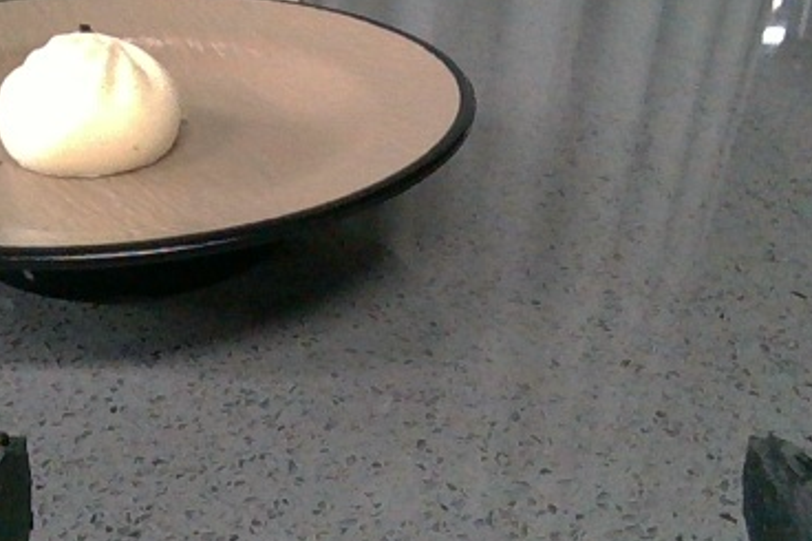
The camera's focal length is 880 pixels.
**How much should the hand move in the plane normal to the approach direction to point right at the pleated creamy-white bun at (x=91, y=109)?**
Move the gripper 0.070 meters left and 0.023 meters down.

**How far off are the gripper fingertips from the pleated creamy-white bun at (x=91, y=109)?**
About 0.192 meters straight-line.

